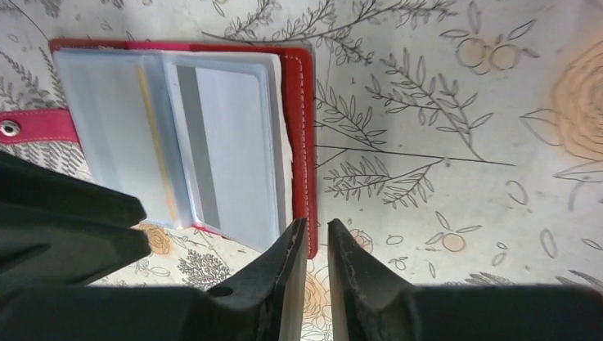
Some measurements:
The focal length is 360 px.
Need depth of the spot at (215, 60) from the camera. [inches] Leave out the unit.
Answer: 6.0
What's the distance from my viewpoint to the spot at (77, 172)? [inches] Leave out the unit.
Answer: 9.8
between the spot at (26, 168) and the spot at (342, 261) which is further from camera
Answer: spot at (26, 168)
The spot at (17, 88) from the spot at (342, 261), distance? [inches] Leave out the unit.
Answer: 10.1
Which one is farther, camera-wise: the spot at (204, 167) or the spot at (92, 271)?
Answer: spot at (204, 167)
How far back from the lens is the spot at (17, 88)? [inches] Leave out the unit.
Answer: 9.5
